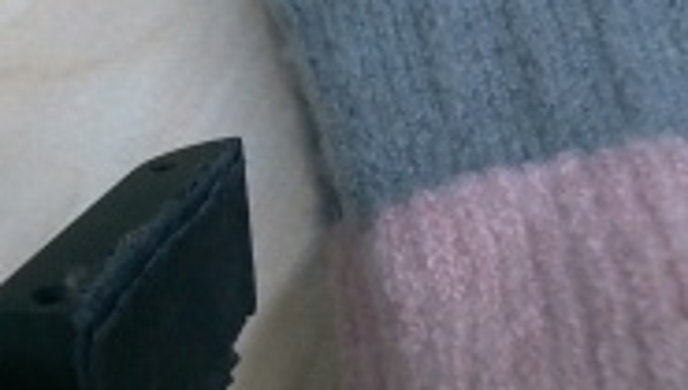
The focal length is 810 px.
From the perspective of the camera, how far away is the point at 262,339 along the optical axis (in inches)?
4.70

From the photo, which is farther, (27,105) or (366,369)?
(27,105)

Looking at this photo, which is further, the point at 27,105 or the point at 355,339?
the point at 27,105

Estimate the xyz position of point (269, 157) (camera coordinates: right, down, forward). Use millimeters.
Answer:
(-11, -6, 130)

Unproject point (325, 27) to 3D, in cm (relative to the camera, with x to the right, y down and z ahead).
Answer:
(-0.3, -2.6, 12.8)

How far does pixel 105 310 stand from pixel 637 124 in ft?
0.229

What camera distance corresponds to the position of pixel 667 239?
91 millimetres

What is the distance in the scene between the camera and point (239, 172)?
0.308ft

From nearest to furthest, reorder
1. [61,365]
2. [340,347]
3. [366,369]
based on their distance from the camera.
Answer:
[61,365], [366,369], [340,347]

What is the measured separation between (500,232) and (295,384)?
0.040 metres

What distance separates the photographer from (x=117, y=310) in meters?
0.071

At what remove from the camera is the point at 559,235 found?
3.70 inches

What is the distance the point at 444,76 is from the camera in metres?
0.107

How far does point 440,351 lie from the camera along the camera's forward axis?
90mm

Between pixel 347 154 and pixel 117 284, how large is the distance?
0.040 meters

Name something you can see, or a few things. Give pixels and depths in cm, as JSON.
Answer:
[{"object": "grey-and-pink knitted glove", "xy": [604, 135], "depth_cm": 10.3}]

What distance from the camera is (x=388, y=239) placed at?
9.6 cm
